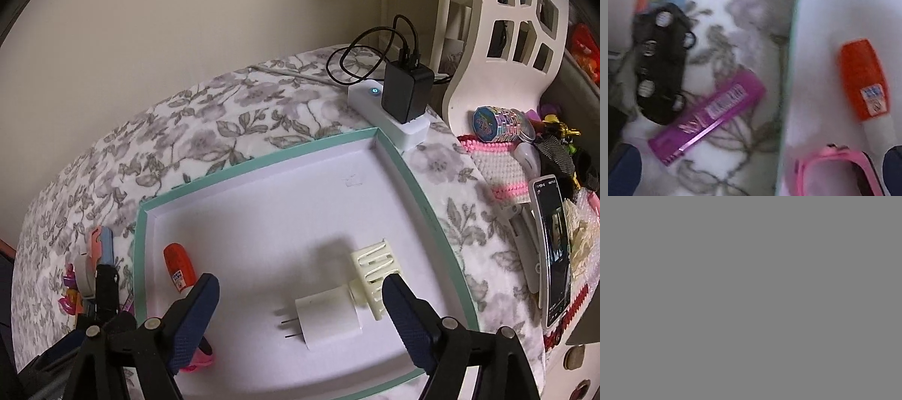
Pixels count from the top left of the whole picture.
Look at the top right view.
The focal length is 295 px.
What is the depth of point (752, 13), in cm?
21.0
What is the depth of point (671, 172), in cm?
16.8
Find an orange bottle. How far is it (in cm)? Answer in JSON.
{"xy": [866, 90], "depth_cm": 17.4}
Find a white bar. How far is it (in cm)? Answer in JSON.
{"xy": [613, 13], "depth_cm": 15.4}
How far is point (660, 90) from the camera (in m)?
0.158
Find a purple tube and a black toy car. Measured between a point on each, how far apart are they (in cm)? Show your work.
Purple tube: pixel (708, 118), depth ≈ 17.1 cm
Black toy car: pixel (661, 62), depth ≈ 16.3 cm
Gap in the image plane ≈ 4.2 cm
Depth gap = 17.1 - 16.3 = 0.8 cm
Distance = √(gap in the image plane² + depth gap²) = √(4.2² + 0.8²) = 4.3 cm
